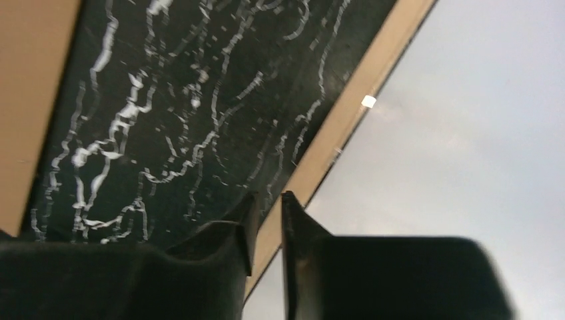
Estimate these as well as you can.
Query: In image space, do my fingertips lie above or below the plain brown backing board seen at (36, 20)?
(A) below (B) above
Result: A
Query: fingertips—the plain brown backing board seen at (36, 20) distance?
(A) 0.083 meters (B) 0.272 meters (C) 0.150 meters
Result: B
